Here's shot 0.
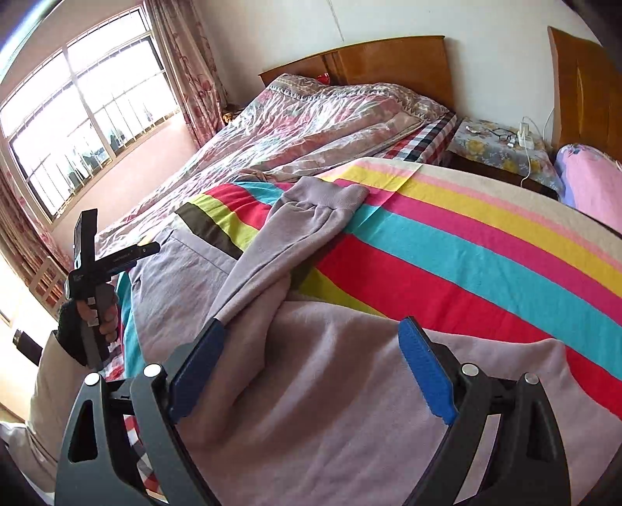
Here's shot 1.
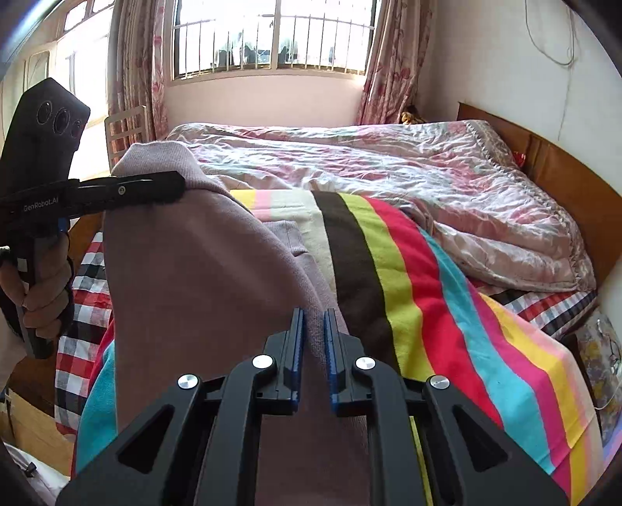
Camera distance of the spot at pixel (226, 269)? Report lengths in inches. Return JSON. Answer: {"answer_in": 5.2}
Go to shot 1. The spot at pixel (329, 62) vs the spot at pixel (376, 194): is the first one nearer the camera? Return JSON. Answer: {"answer": false}
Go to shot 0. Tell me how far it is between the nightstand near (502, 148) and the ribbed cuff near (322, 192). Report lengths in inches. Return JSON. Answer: {"answer_in": 36.0}
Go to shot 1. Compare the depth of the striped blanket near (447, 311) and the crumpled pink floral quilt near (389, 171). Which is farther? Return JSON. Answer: {"answer": "crumpled pink floral quilt"}
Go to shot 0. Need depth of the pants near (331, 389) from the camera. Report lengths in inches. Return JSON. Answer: {"answer_in": 6.7}
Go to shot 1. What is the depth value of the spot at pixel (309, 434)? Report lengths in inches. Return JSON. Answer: {"answer_in": 4.2}
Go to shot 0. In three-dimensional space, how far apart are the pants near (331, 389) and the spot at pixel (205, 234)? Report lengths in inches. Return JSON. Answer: {"answer_in": 13.1}
